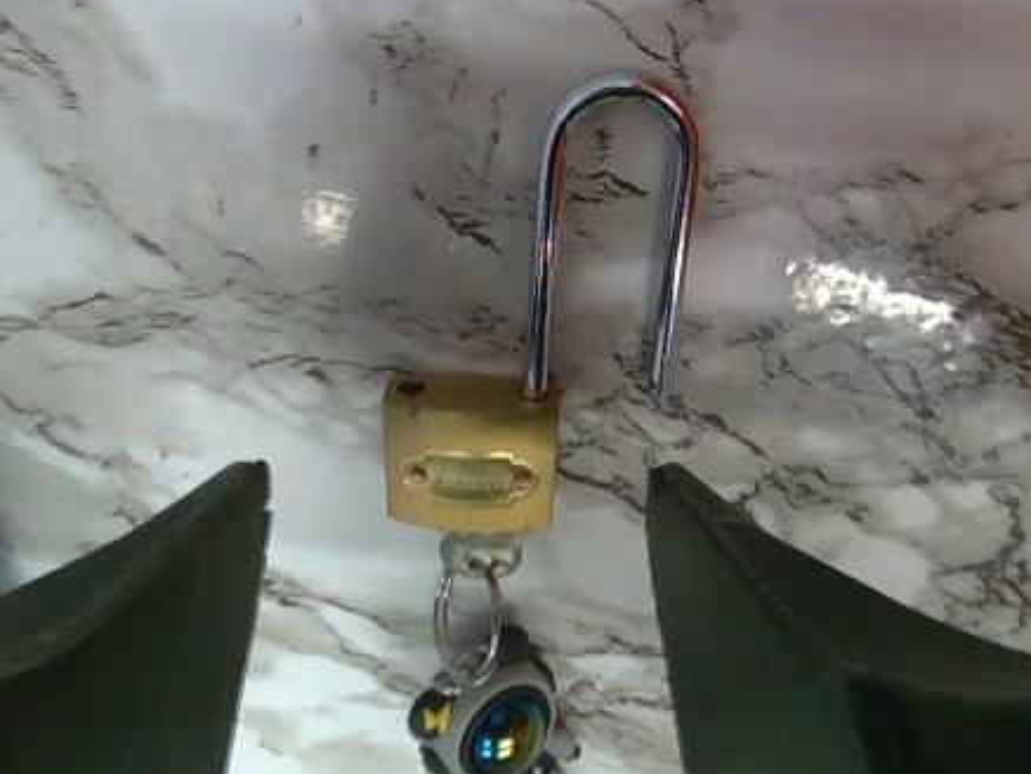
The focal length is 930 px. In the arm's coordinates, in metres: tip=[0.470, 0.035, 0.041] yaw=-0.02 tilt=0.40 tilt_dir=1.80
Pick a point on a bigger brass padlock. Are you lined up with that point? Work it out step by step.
Bigger brass padlock: pixel (473, 440)
Going straight down, the gripper lands at: (464, 451)
Offset right in the picture ≈ 0.002 m
Offset up in the picture ≈ 0.003 m
Picture right, in the arm's axes = (cos(yaw), sin(yaw)) = (cos(-0.02), sin(-0.02)) = (1.000, -0.020)
Picture up, in the arm's axes = (-sin(yaw), cos(yaw)) = (0.020, 1.000)
Move = offset right × picture right + offset up × picture up = 0.002 × (1.000, -0.020) + 0.003 × (0.020, 1.000) = (0.002, 0.003) m
Goal = tip + move = (0.470, 0.035) + (0.002, 0.003) = (0.472, 0.038) m
Length of the move = √(0.002² + 0.003²) = 0.004 m
Lined up (within 0.02 m)? 0.004 < 0.02, so yes
